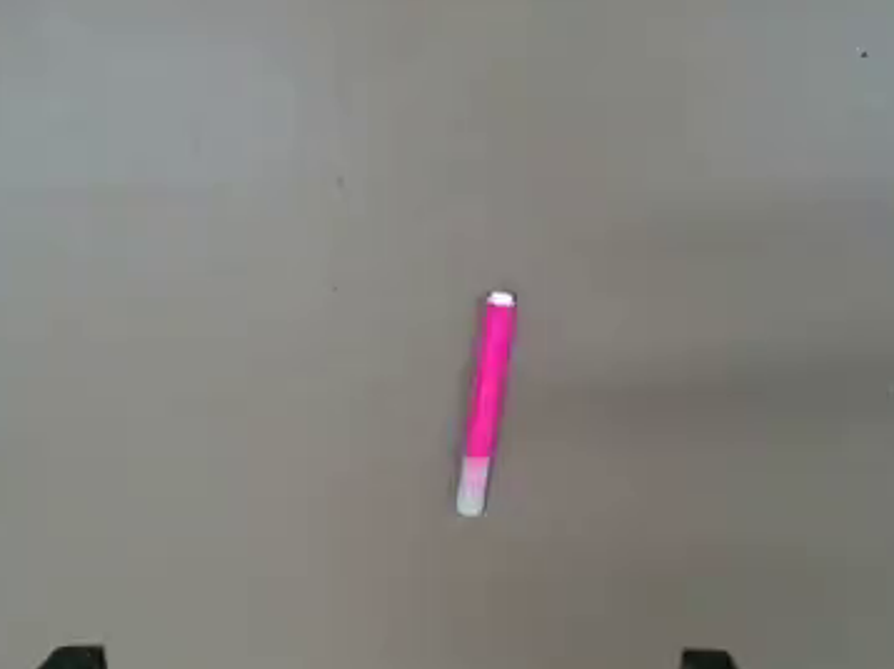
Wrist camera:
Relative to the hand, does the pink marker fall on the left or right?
right
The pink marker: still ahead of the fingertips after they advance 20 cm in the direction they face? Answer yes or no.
Yes.
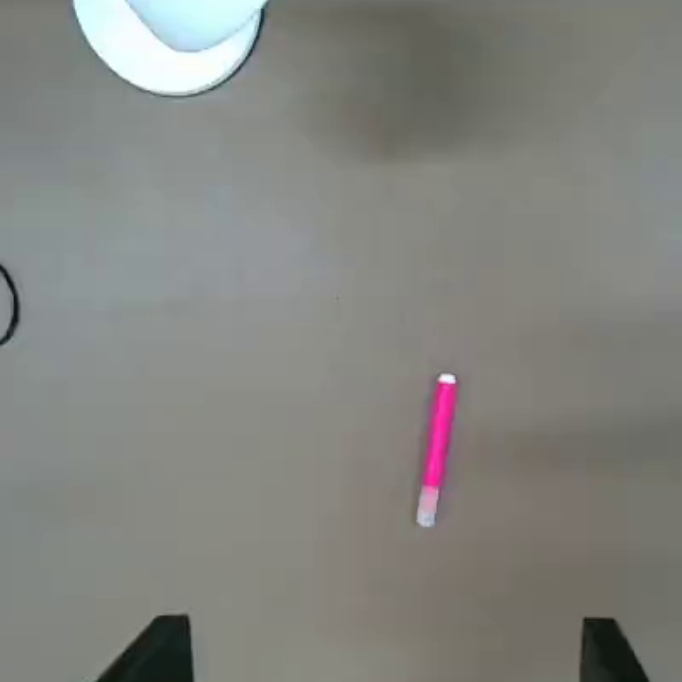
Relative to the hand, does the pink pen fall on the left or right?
right
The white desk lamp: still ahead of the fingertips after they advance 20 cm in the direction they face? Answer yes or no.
No.
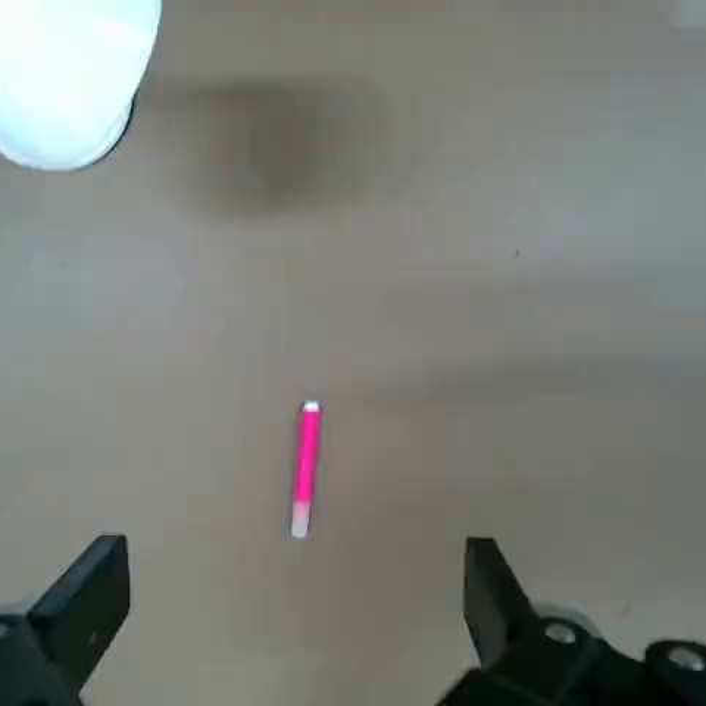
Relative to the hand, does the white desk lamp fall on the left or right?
left
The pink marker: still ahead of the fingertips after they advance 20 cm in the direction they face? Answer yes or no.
Yes.
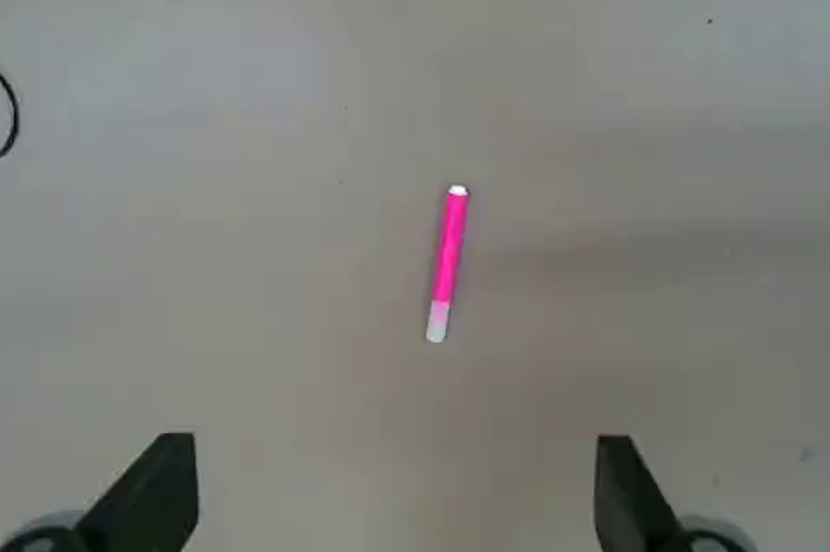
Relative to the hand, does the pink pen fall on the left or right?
right
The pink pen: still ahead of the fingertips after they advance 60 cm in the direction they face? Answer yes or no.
No.
